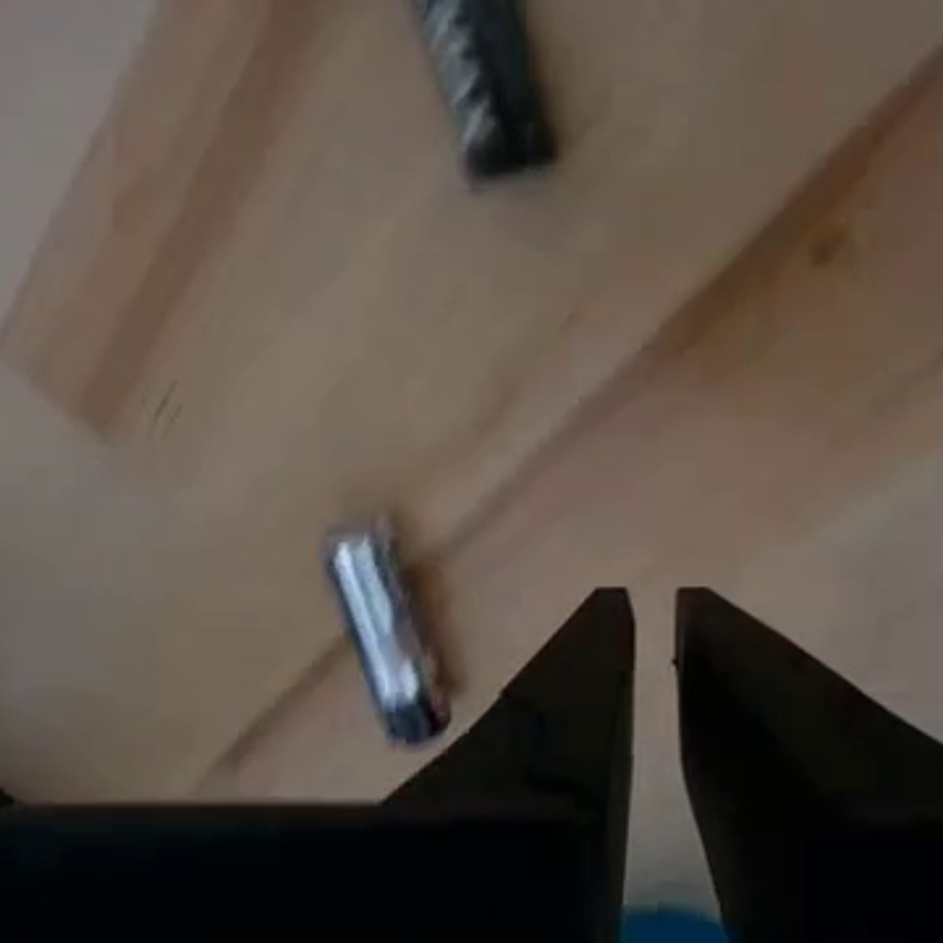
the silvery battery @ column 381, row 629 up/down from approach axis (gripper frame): 3 centimetres down
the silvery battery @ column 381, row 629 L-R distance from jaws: 5 centimetres to the left
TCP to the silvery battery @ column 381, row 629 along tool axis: 5 centimetres
